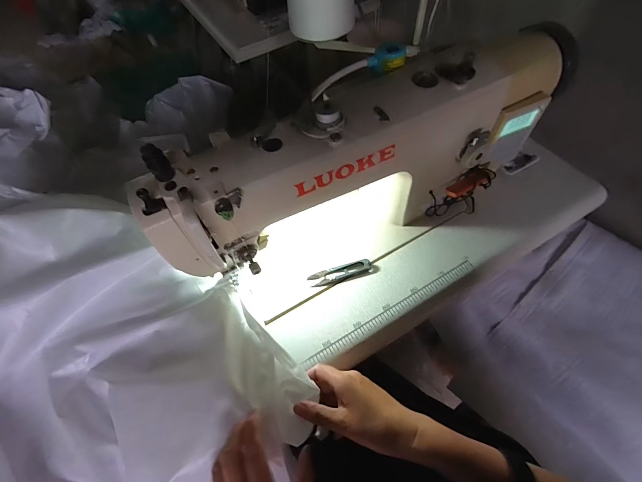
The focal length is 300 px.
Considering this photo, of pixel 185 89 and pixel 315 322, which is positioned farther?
pixel 185 89

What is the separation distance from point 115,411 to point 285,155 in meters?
0.355

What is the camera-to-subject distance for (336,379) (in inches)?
13.67

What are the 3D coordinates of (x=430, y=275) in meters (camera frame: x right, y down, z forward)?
(0.169, 0.053, 0.461)

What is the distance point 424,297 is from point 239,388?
0.926 feet

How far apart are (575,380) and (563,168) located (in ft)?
1.319

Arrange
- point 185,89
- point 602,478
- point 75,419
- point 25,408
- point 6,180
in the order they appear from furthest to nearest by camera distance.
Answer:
1. point 185,89
2. point 6,180
3. point 602,478
4. point 25,408
5. point 75,419

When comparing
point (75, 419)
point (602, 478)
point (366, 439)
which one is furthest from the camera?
point (602, 478)

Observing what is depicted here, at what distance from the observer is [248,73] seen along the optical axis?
6.061 ft

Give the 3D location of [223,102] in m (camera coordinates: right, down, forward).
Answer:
(-0.553, -0.790, 1.704)

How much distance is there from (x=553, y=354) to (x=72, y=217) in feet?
2.875

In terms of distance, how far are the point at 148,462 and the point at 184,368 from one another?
3.82 inches

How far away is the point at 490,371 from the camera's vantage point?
2.097ft

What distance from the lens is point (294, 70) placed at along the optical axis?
5.644ft

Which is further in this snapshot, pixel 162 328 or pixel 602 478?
pixel 602 478

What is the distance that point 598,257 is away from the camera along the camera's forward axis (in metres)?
0.652

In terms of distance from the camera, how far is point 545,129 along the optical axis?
1.020 meters

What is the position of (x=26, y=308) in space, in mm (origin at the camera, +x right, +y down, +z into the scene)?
(-378, 86, 385)

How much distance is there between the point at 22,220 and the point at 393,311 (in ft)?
1.744

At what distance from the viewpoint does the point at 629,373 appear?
1.840 feet

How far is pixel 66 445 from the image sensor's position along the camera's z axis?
1.141 ft

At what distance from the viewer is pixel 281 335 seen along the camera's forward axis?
1.382 feet

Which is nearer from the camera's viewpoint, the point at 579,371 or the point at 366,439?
the point at 366,439
